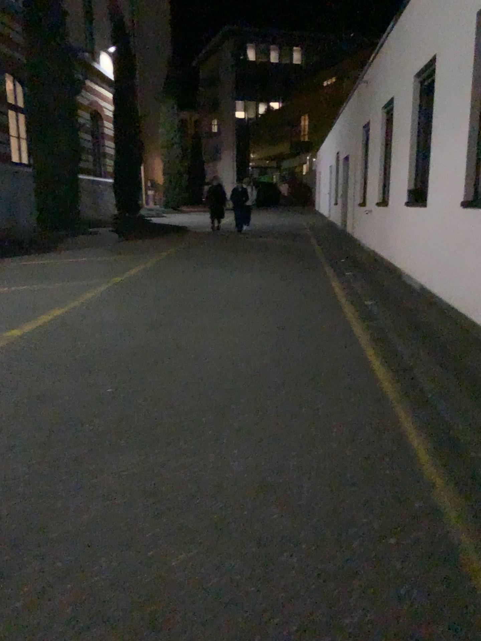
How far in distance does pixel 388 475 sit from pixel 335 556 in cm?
71

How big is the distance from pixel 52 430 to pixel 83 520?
3.02 feet

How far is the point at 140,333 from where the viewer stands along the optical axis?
494 centimetres

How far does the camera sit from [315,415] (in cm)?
334

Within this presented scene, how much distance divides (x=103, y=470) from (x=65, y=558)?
2.08 feet

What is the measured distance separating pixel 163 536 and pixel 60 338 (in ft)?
9.64

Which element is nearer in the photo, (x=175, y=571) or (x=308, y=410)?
(x=175, y=571)

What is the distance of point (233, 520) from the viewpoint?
2.25 metres

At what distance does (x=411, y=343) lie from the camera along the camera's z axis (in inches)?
188

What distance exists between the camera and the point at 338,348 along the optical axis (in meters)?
4.69

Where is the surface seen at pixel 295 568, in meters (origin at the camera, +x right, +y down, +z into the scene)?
(0.21, 0.95, 1.98)

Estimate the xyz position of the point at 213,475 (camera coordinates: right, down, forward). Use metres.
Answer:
(-0.13, 0.80, 2.60)

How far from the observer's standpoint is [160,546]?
208 centimetres

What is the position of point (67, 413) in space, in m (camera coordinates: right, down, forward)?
(-1.05, 0.61, 3.25)

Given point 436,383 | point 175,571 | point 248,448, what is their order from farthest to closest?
1. point 436,383
2. point 248,448
3. point 175,571

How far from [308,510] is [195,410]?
1180 mm

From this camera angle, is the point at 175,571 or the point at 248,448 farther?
the point at 248,448

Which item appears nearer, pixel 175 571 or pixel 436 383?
pixel 175 571

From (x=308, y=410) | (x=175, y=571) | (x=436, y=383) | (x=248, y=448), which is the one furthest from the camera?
(x=436, y=383)

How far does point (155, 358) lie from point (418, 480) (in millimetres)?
2335

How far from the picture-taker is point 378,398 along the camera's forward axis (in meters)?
3.64

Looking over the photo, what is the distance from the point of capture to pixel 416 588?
1901mm

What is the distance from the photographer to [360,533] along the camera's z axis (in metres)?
2.19
